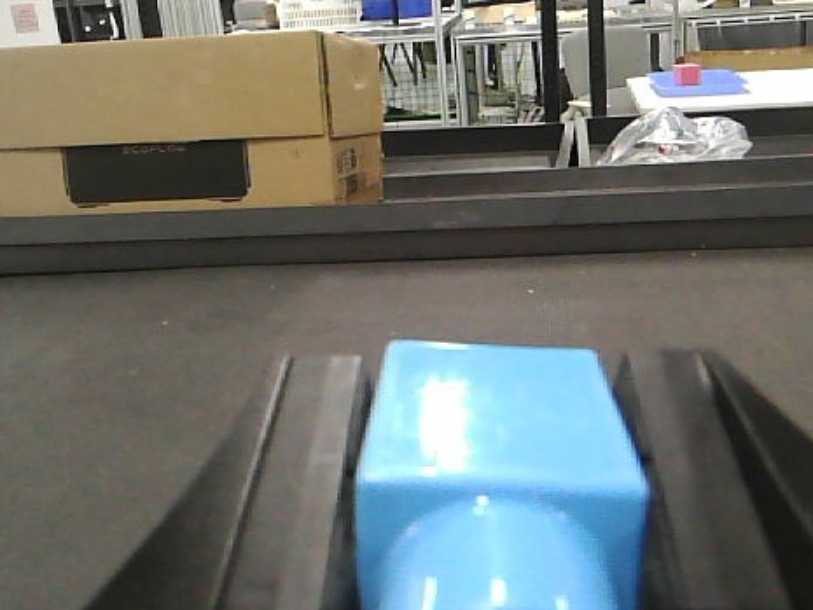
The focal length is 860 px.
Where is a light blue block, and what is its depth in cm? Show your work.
Location: (502, 502)
Edge pixels: (357, 485), (646, 485)
Size in pixels = 646 - 357 = 289 px
True size ≈ 2.7 cm
Depth = focal length · true size / size in pixels = 860 · 2.7 / 289 = 8.0 cm
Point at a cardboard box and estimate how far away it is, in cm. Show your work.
Location: (270, 117)
Edge pixels: (173, 39), (180, 209)
Size in pixels = √((180 - 173)² + (209 - 39)²) = 170 px
True size ≈ 21.1 cm
Depth = focal length · true size / size in pixels = 860 · 21.1 / 170 = 106.7 cm
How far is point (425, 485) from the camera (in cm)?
8.2
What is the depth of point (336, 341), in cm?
85.3
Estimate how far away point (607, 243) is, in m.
1.032
